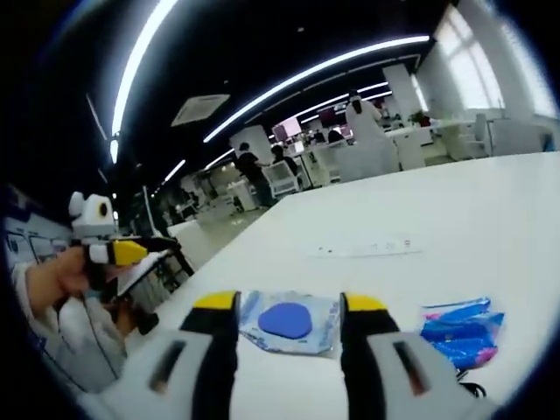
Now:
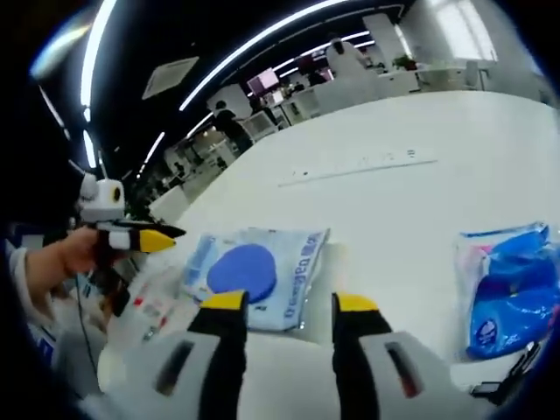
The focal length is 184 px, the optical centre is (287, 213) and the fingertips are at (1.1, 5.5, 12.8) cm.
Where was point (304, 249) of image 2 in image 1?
[331, 310]
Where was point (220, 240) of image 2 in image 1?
[267, 295]
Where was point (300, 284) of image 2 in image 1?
[329, 329]
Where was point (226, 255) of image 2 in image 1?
[273, 307]
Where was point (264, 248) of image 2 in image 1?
[303, 306]
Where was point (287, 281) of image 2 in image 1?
[320, 327]
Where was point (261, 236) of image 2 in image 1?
[300, 298]
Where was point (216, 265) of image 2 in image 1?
[265, 313]
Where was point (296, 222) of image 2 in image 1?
[323, 290]
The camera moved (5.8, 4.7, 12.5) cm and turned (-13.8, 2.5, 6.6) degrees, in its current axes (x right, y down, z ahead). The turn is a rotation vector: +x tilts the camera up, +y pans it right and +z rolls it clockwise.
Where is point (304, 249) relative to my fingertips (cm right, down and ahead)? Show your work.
Match in image 1: (331, 310)
Lens distortion: too large to triangulate
Depth by eye ≈ 17.8 cm
Right of the camera = (x - centre x) * depth / focal length = (304 - 287) * 17.8 / 184 = 1.6 cm
Down from the camera = (y - centre y) * depth / focal length = (249 - 213) * 17.8 / 184 = 3.5 cm
From the fingertips = (right, down, depth) - fingertips = (1.6, 3.5, 17.8) - (1.1, 5.5, 12.8) = (0.5, -2.0, 5.0) cm
Between the fingers? no
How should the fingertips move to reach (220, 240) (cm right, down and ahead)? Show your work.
Match in image 1: (267, 295)
Lens distortion: small
Corrected for the turn = (267, 295) rotated by (13.8, -2.5, -6.6) degrees = (267, 249)
Disparity in x = 267 - 220 = 47 px
Pixels from centre = 267 - 287 = -20 px
Depth = (focal length * move right - pixels from centre * move ahead) / disparity = (184 * 5.8 - (-20) * 12.5) / 47 = (1067.2 - (-250)) / 47 = 1317.2 / 47 = 28.0 cm
Right of the camera ≈ -10.8 cm
Down from the camera ≈ 4.3 cm
From the fingertips = (right, down, depth) - fingertips = (-10.8, 4.3, 28.0) - (1.1, 5.5, 12.8) = (-11.9, -1.2, 15.2) cm
Between the fingers? no
